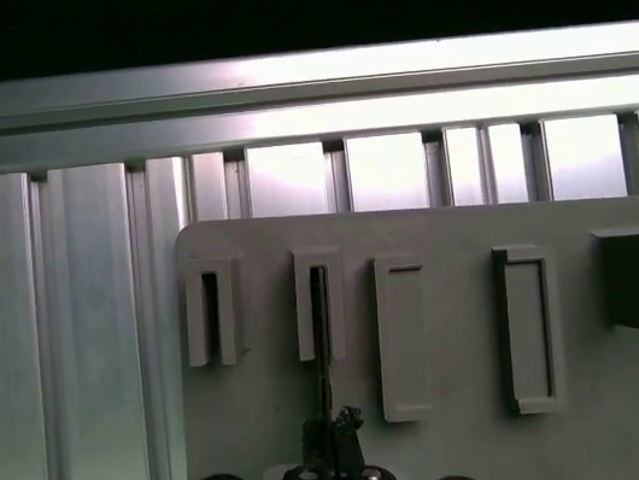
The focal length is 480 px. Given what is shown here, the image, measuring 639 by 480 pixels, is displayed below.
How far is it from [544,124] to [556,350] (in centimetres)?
8.8

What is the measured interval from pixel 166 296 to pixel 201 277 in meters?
0.033

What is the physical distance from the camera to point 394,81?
19.1cm

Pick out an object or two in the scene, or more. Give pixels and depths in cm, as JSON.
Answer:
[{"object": "slot blocks", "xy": [304, 303], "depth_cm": 16.9}]

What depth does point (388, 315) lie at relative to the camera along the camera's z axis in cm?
17.2

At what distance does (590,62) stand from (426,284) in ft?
0.370

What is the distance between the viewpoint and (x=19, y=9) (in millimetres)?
680

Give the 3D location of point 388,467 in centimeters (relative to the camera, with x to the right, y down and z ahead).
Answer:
(2.6, 8.5, 17.9)

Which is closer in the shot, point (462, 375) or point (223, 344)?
point (223, 344)

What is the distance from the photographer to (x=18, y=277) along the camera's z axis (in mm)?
180

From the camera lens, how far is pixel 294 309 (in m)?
0.180

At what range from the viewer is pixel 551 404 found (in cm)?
17.0

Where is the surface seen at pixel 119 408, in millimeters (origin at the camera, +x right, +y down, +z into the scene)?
(-77, 65, 179)

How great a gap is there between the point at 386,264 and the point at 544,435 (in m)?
0.089

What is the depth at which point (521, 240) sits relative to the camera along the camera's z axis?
185 mm

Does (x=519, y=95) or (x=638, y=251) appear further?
(x=519, y=95)

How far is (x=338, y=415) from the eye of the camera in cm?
17.5

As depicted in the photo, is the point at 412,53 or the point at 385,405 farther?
the point at 412,53
